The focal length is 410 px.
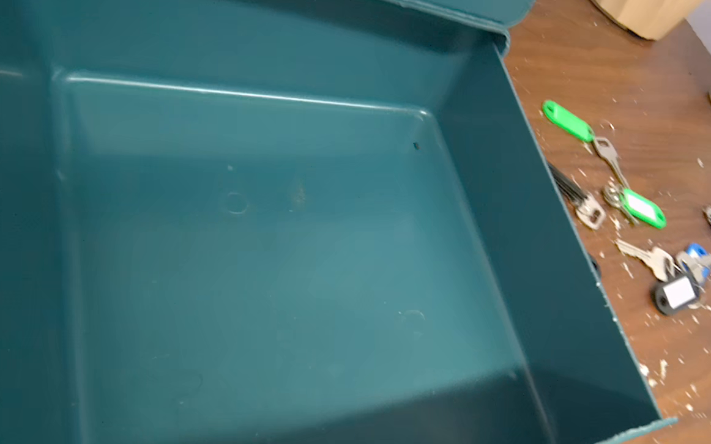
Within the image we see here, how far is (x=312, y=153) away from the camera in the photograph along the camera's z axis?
0.708 ft

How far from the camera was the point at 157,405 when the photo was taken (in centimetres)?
14.4

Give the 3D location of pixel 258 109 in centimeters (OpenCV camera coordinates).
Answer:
(-4.3, -4.7, 21.9)

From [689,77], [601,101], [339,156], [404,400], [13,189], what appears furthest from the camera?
[689,77]

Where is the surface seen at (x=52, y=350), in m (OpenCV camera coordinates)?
(-0.087, 0.037, 0.135)

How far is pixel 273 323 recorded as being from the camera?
0.549ft

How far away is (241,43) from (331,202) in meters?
0.07

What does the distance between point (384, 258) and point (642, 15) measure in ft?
1.46

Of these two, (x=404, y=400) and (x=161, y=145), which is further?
(x=161, y=145)

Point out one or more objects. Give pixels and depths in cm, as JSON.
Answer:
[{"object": "keys", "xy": [644, 209], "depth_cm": 29.6}]

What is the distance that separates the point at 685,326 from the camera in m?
0.24

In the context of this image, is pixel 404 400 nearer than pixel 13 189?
No

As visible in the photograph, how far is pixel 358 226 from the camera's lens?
0.20 m

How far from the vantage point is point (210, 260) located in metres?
0.17

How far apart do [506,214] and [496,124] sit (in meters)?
0.04

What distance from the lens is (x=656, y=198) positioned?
316 mm

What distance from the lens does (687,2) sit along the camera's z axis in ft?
1.37

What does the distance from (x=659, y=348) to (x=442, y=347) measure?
0.16m
